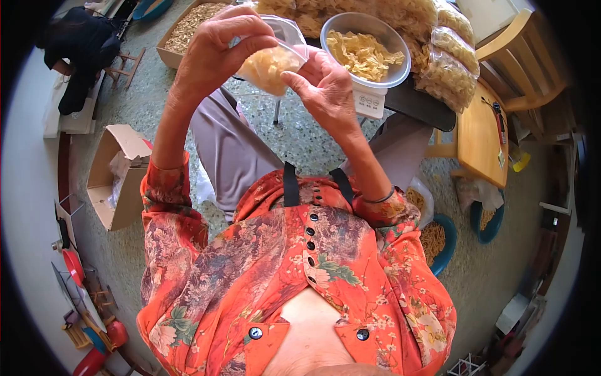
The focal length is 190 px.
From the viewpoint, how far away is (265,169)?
0.456 meters

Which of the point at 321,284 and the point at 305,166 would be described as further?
the point at 305,166

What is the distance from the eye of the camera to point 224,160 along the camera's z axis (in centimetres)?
39.0

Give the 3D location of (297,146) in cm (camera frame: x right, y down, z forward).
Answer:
(0.0, -17.1, 87.2)

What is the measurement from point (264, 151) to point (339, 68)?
1.023 ft

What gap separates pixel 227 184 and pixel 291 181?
5.96 inches

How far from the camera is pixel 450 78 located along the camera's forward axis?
0.886 ft

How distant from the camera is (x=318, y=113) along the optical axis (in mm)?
221

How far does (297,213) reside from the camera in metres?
0.303

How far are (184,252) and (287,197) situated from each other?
236 mm

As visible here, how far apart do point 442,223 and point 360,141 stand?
1.025 metres

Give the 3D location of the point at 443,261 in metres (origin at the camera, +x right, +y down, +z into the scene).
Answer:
(0.891, 0.472, 0.855)

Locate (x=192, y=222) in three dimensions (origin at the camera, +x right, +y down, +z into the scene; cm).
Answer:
(-17.5, 6.4, 28.3)

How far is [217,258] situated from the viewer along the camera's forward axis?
0.239 metres

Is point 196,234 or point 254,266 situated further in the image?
point 196,234

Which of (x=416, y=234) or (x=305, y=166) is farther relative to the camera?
(x=305, y=166)

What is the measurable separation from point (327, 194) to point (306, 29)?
1.179 ft

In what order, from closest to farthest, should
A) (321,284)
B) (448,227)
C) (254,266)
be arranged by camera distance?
(321,284) < (254,266) < (448,227)

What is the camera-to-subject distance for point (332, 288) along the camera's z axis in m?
0.183

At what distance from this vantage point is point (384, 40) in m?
0.342

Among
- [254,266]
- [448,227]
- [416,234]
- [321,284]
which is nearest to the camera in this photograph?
[321,284]

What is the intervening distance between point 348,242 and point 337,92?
0.207 metres

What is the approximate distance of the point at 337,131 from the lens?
22.8 cm
